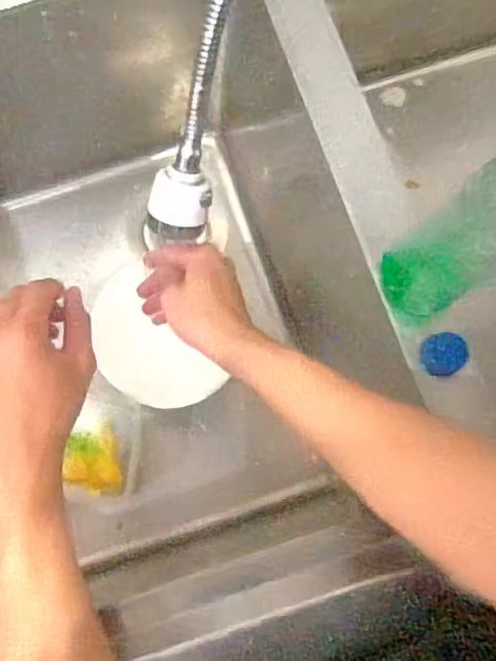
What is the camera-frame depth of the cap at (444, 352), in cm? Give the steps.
Edge pixels: (418, 355), (469, 355)
Physical span across the line of sight ≈ 3.9 cm
Apparent span = 469 - 418 = 51 px
Focal length ≈ 600 px
Distance from the camera = focal length × physical span / apparent span = 600 × 3.9 / 51 = 45.9 cm
